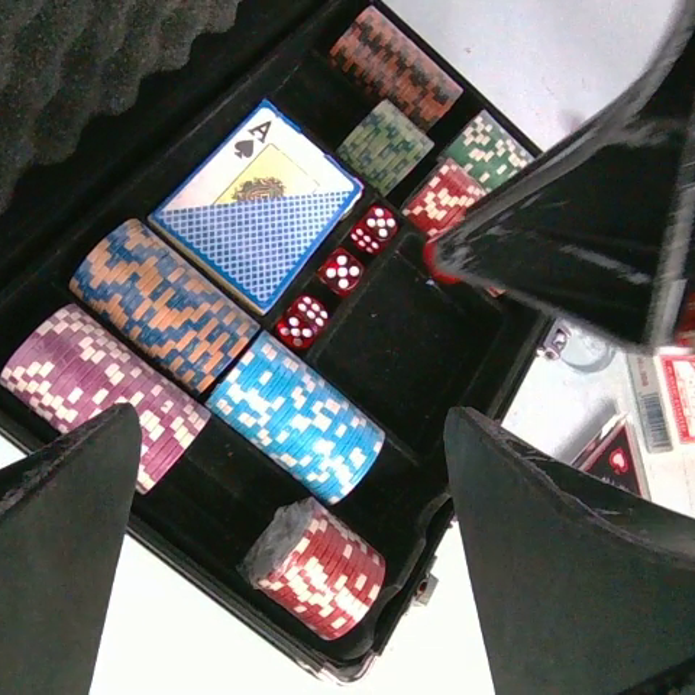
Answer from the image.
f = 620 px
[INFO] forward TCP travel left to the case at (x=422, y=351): 122 mm
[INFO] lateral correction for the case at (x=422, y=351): right
